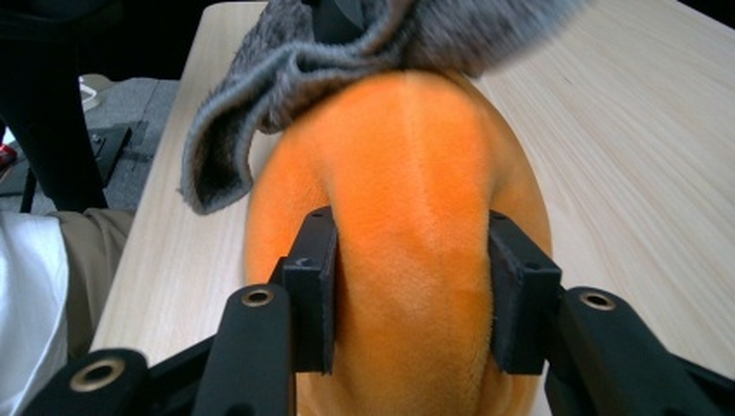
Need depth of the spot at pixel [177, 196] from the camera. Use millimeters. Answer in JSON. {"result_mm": 235}
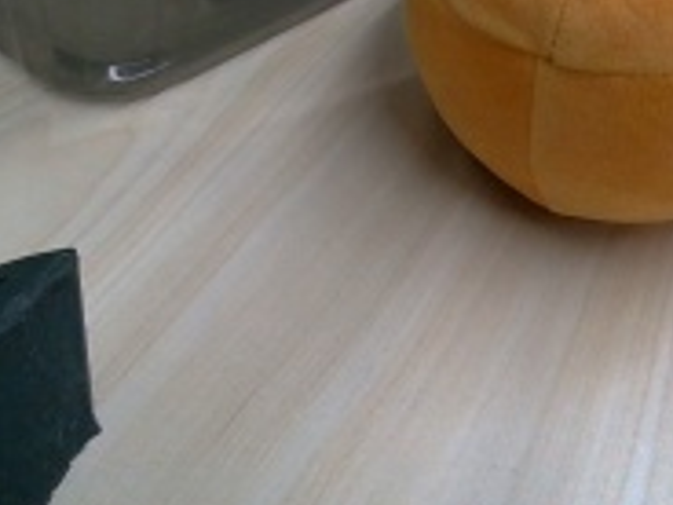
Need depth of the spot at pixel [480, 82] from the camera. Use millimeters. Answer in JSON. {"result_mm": 180}
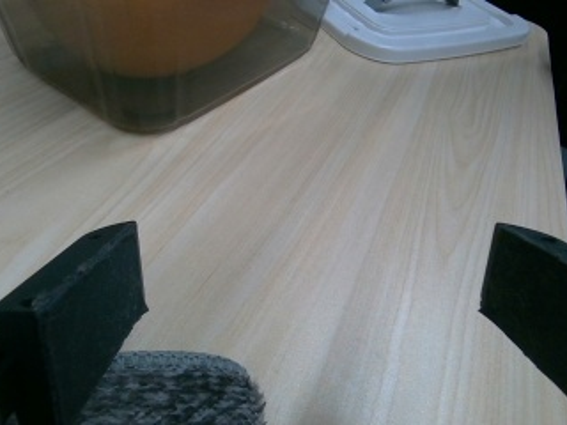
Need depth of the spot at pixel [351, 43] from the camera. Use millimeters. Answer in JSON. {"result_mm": 327}
